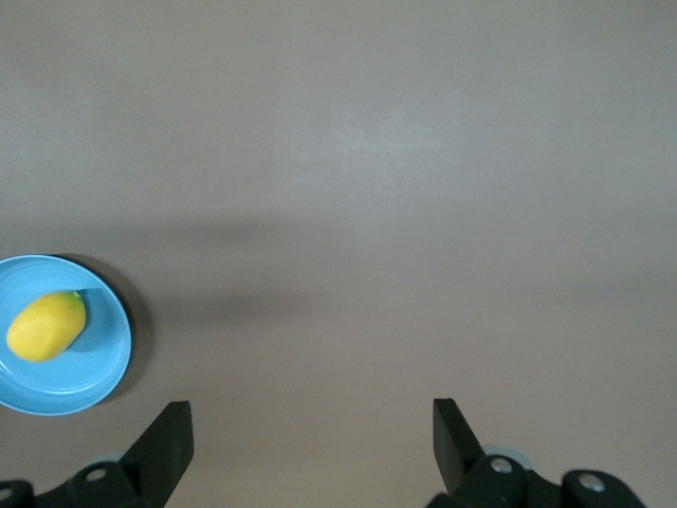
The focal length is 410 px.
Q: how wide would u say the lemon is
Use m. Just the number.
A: 0.060
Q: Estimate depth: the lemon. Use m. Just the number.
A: 0.444
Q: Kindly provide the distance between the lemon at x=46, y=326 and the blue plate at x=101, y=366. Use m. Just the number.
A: 0.090
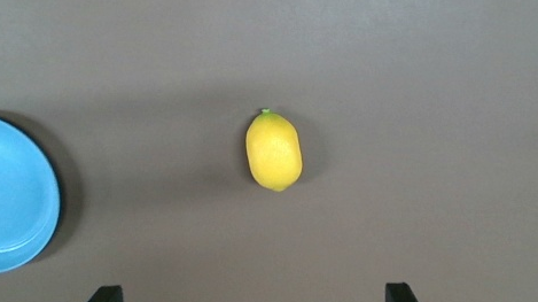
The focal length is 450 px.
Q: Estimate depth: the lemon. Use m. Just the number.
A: 0.470
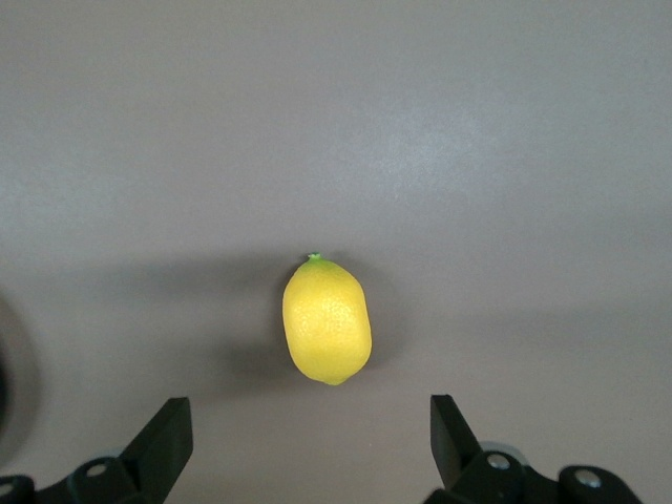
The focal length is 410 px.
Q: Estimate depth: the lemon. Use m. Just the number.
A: 0.260
